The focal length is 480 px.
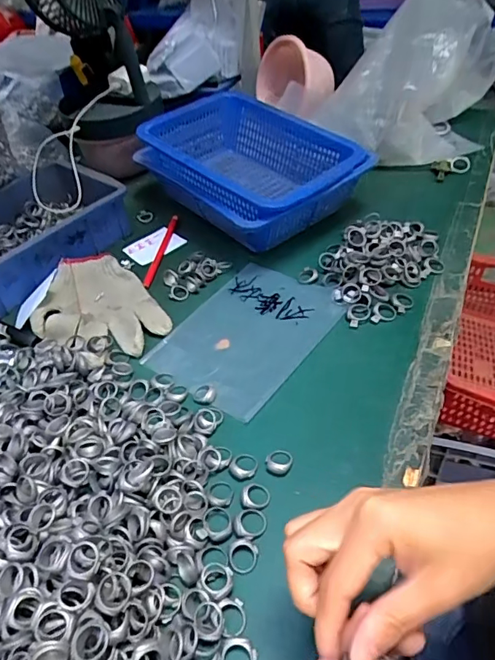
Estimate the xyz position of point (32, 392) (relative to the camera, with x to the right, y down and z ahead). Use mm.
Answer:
(-210, 61, 472)

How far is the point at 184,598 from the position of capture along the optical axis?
336mm

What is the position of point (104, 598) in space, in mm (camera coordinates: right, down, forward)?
(-94, 175, 317)

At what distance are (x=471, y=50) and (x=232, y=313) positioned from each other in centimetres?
56.5

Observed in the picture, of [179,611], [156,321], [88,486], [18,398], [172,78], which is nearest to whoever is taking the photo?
[179,611]

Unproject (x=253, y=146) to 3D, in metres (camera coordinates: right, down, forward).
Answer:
(0.010, -0.288, 0.761)

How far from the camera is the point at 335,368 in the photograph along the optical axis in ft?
1.570

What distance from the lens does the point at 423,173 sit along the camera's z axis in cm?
72.9

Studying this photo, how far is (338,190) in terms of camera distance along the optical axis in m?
0.607

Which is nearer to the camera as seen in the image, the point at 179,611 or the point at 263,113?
the point at 179,611

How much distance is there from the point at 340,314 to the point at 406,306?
0.072 m

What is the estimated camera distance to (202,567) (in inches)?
13.86

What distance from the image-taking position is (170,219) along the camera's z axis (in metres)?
0.730

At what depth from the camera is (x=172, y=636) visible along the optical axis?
1.045 feet

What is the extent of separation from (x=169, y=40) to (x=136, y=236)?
1.564 ft

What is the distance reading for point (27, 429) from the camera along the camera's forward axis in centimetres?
44.3

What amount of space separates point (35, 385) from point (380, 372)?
340 mm

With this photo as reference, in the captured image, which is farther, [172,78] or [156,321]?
[172,78]

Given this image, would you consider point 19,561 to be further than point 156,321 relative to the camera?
No

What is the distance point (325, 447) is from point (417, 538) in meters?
0.187

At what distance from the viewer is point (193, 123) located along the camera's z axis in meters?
0.770

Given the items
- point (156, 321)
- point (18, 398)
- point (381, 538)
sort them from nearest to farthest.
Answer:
point (381, 538)
point (18, 398)
point (156, 321)

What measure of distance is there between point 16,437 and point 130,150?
510 millimetres
